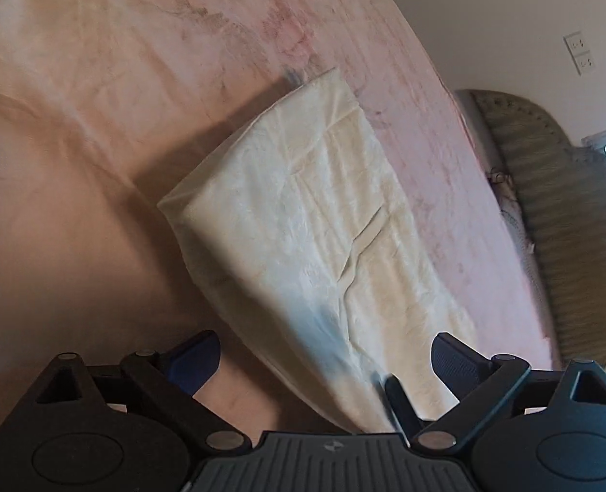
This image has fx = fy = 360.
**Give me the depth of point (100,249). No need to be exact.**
Approx. 13 cm

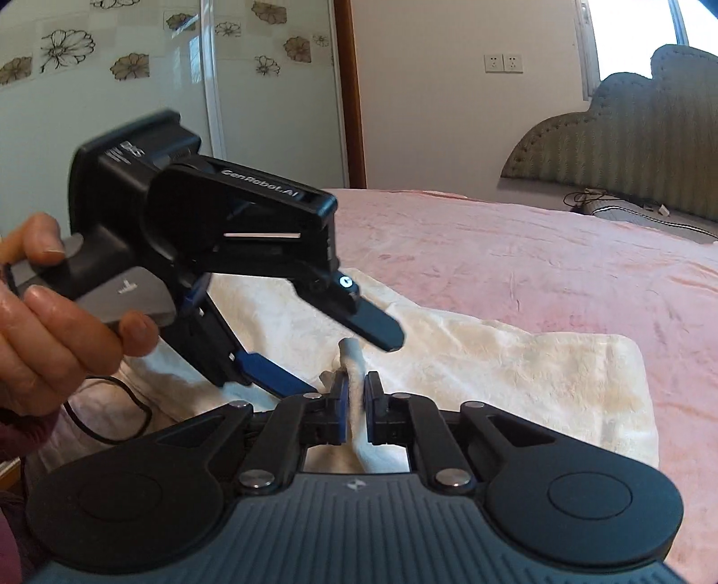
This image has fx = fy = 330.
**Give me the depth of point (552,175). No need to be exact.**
Approx. 115 cm

